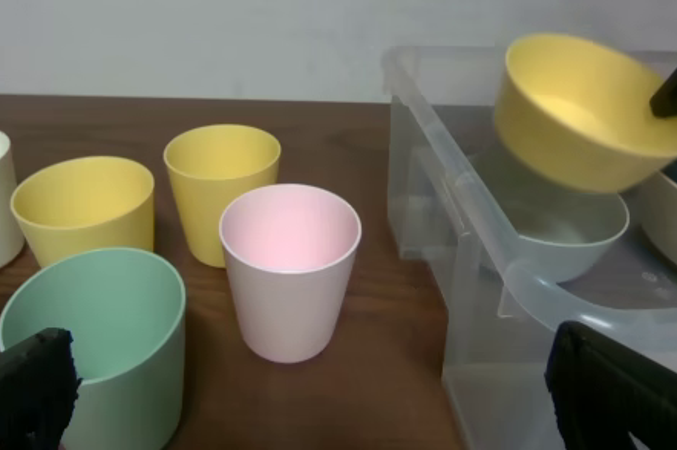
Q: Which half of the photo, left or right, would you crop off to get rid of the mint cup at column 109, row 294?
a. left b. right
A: a. left
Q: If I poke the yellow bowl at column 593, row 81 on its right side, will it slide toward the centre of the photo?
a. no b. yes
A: b. yes
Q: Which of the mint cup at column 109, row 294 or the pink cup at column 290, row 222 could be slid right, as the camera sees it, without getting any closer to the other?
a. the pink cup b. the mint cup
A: a. the pink cup
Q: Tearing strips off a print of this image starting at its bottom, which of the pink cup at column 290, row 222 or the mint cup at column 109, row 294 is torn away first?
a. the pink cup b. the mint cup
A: b. the mint cup
